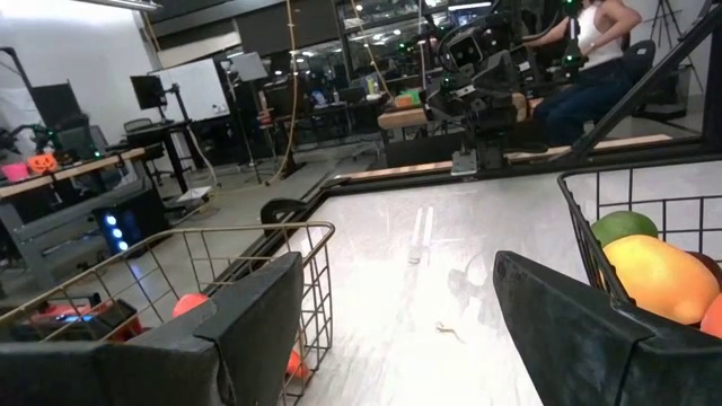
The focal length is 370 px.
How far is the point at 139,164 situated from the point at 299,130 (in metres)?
2.120

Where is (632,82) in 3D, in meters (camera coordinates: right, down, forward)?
(1.586, -0.733, 2.142)

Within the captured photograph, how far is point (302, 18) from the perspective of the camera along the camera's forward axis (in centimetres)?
451.9

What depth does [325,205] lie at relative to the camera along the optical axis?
2.549ft

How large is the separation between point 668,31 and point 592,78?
2126mm

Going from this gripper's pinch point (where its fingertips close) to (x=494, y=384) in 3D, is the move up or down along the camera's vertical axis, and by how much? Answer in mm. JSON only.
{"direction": "down", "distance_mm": 120}

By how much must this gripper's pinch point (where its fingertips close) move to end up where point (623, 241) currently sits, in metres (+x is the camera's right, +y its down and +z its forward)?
(0.185, 0.008, 0.164)

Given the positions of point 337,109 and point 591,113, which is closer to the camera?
point 591,113

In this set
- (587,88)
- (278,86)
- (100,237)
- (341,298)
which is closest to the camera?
(341,298)

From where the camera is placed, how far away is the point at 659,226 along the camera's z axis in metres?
0.445

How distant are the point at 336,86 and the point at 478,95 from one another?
4391 mm

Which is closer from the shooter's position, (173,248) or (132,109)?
(173,248)

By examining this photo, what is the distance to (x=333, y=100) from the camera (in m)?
4.741

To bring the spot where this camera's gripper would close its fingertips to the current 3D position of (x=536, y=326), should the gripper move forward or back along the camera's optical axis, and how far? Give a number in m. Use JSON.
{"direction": "back", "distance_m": 0.025}

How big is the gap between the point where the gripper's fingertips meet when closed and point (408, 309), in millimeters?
301

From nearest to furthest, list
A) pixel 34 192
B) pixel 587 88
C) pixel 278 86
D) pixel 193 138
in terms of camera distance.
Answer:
pixel 587 88
pixel 34 192
pixel 278 86
pixel 193 138

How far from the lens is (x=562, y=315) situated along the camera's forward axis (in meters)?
0.075

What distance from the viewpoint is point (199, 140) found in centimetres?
528.7

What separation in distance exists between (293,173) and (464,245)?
15.431ft

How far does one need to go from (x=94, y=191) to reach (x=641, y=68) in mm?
4415

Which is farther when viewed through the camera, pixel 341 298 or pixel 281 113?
pixel 281 113

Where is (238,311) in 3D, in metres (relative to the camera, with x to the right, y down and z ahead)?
(-0.024, 0.020, 0.068)

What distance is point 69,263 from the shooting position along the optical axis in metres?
3.097

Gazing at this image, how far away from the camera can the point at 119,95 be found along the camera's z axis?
4554 mm

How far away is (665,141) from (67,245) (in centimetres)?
392.2

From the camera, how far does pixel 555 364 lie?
0.078 meters

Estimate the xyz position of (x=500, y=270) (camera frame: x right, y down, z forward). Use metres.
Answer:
(0.038, 0.018, 0.103)
